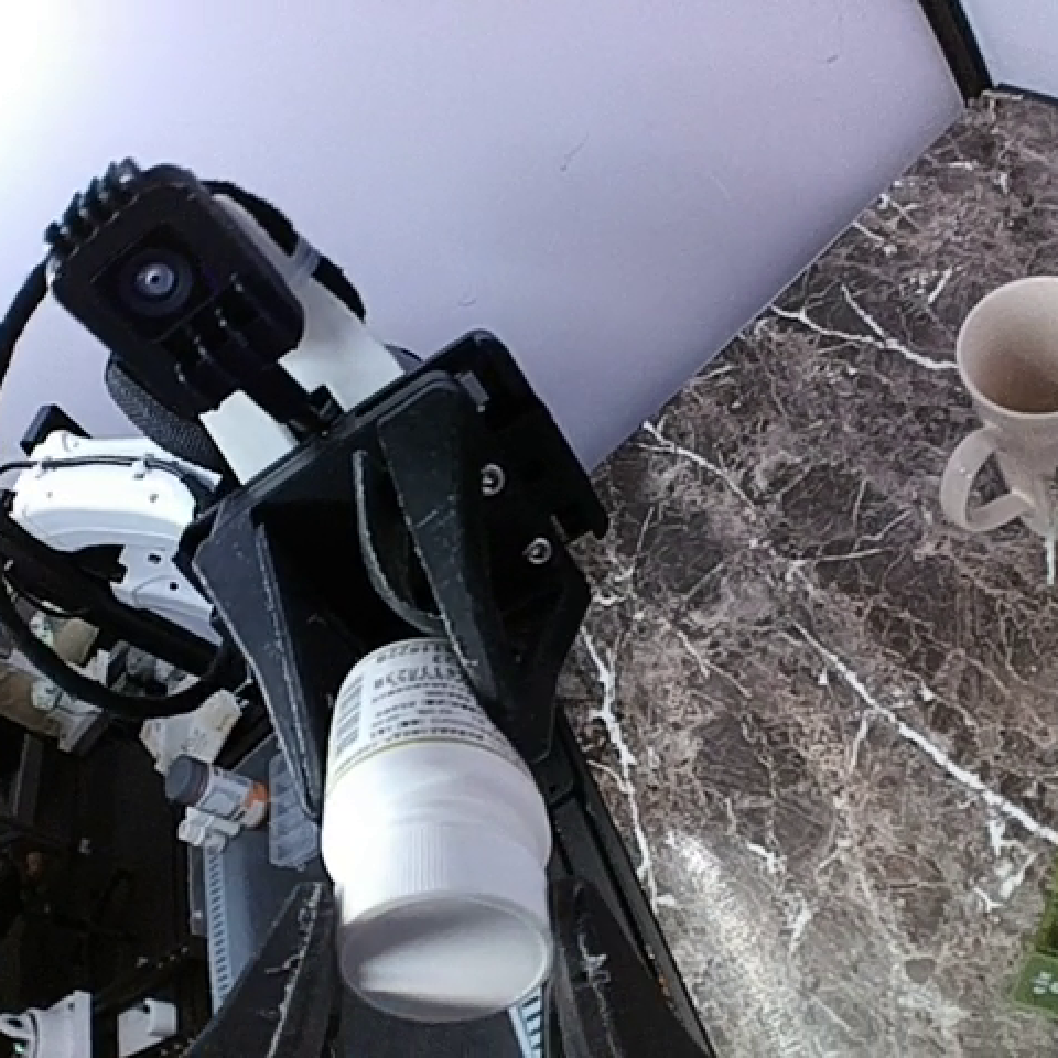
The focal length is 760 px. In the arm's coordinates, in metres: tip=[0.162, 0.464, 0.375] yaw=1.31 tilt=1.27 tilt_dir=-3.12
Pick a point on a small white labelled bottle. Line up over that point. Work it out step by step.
Small white labelled bottle: at (439, 838)
Spot straight below the gripper: (442, 913)
Offset right in the picture ≈ 0.008 m
Offset up in the picture ≈ 0.007 m
Picture right, in the arm's axes = (cos(yaw), sin(yaw)) = (cos(1.31), sin(1.31)) = (0.258, 0.966)
Picture up, in the arm's axes = (-sin(yaw), cos(yaw)) = (-0.966, 0.258)
Move = offset right × picture right + offset up × picture up = 0.008 × (0.258, 0.966) + 0.007 × (-0.966, 0.258) = (-0.005, 0.010) m
New position = tip + move = (0.162, 0.464) + (-0.005, 0.010) = (0.157, 0.474) m
Distance to move = √((-0.005)² + 0.010²) = 0.011 m
Lined up before moving (within 0.02 m)? 0.011 < 0.02, so yes
